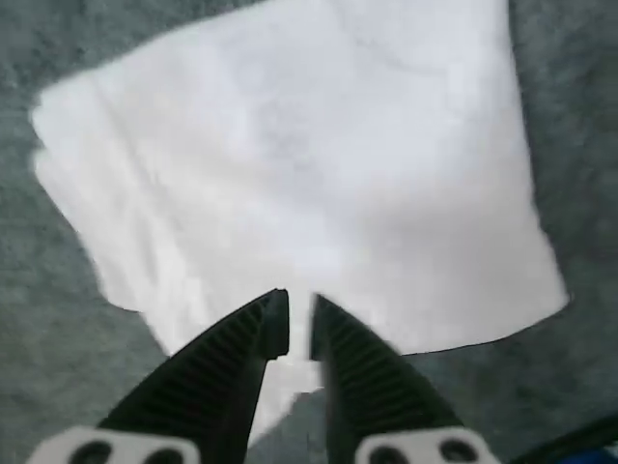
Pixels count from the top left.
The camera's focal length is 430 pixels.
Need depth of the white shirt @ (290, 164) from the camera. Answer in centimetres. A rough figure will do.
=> 18
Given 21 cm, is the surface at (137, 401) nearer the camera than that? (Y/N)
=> Y
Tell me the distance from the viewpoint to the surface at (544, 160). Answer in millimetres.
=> 183
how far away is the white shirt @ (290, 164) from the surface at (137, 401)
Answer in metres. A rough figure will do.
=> 0.11
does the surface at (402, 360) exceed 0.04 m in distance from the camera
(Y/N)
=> Y
